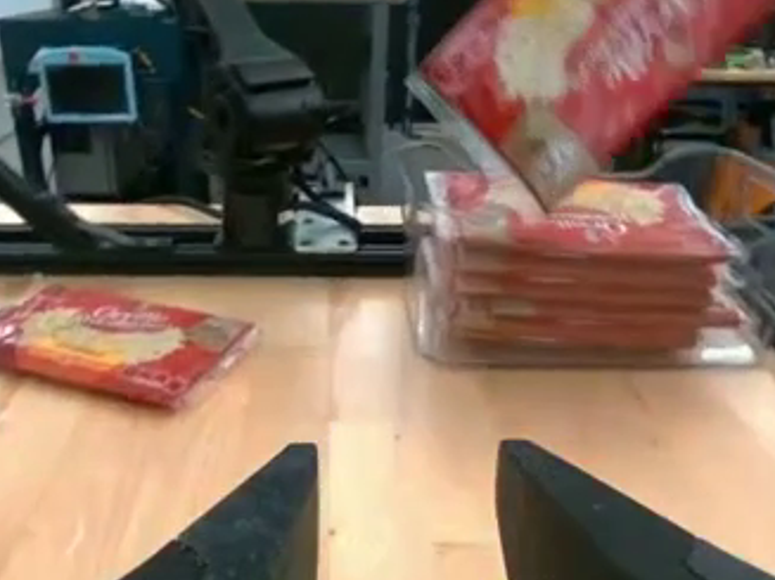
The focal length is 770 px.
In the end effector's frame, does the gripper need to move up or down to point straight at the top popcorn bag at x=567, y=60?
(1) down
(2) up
(2)
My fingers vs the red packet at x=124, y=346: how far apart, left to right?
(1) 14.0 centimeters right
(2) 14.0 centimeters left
(2)
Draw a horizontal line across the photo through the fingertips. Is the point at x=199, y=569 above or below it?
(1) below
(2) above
(1)
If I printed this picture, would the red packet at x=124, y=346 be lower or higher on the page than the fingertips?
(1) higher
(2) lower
(1)
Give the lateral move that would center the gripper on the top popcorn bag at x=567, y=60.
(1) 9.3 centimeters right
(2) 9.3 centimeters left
(1)
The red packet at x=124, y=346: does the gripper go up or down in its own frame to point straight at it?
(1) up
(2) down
(2)
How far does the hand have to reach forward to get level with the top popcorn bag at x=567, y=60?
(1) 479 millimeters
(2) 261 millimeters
(2)
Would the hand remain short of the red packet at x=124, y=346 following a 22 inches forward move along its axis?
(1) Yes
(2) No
(2)
